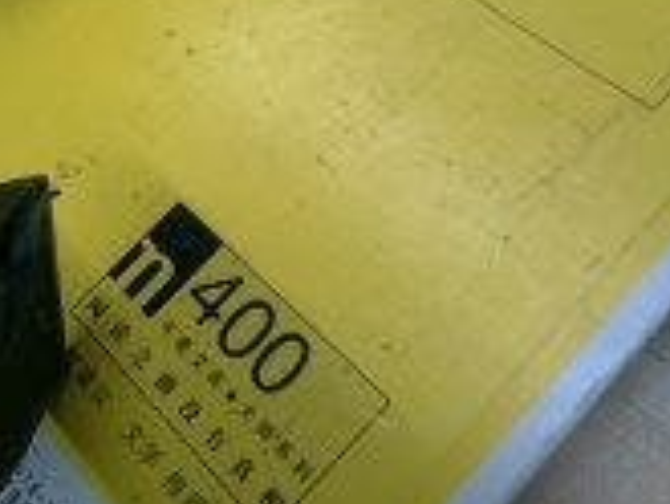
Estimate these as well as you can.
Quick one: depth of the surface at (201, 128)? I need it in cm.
10.9
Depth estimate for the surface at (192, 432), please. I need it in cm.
9.8
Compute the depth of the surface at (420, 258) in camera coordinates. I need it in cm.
9.9
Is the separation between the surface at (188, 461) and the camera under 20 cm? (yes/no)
yes
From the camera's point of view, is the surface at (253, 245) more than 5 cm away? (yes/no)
yes
